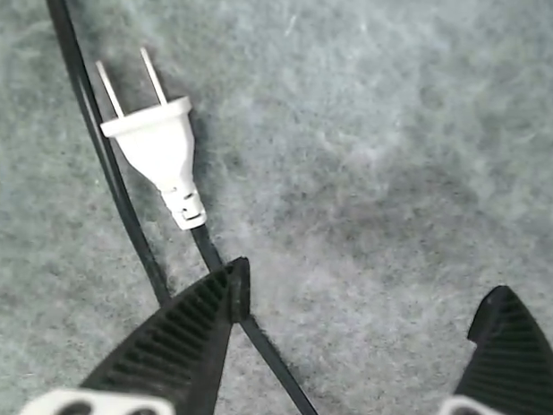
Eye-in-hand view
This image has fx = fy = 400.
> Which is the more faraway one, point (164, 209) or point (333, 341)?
Looks like point (333, 341).
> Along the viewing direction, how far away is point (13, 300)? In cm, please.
14.8 centimeters, roughly.
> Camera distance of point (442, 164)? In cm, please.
12.4 centimeters from the camera.
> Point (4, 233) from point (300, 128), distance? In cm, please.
I'd say 10.4 centimeters.
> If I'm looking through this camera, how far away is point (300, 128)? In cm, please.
Roughly 12.0 centimeters.
